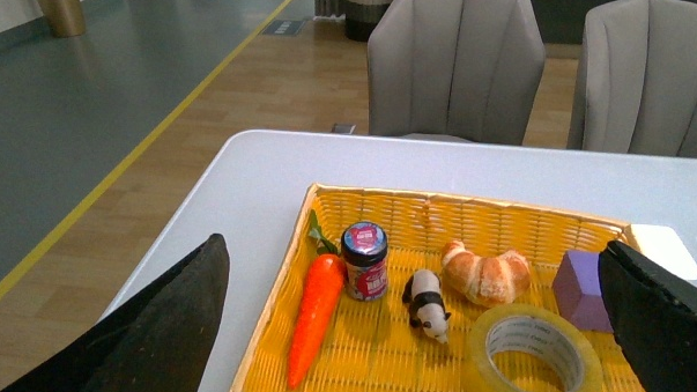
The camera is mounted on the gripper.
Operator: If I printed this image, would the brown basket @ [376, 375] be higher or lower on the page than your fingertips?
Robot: Lower.
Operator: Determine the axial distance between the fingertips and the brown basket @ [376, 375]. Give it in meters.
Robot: 0.192 meters.
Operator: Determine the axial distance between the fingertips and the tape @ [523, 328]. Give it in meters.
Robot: 0.215 meters.
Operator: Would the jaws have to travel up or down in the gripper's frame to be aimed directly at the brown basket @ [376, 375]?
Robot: Down.
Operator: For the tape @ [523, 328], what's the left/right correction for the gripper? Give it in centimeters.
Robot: Right by 13.8 centimeters.
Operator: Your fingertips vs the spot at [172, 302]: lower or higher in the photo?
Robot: Higher.
